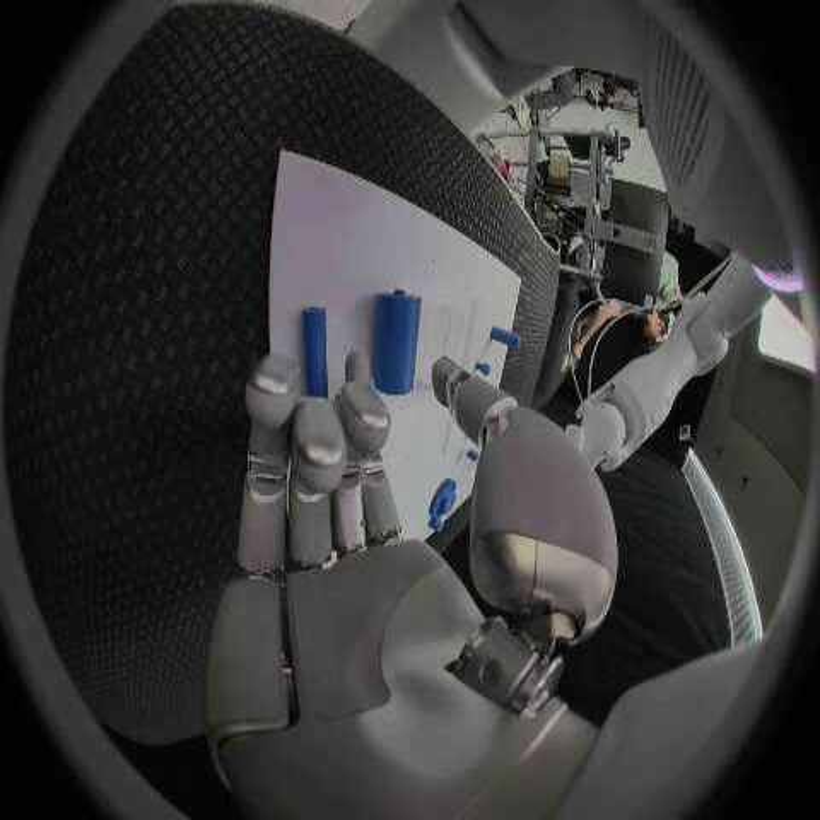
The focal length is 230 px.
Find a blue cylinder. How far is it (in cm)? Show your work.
Location: (397, 315)
Endpoints: (375, 341), (418, 344)
Apparent size = √((418 - 375)² + (344 - 341)²) = 43 px
Physical size ≈ 3.1 cm
Depth = focal length · physical size / apparent size = 230 · 3.1 / 43 = 16.6 cm
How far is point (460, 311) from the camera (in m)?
0.24
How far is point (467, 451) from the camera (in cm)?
36.1
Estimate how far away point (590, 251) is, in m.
0.81
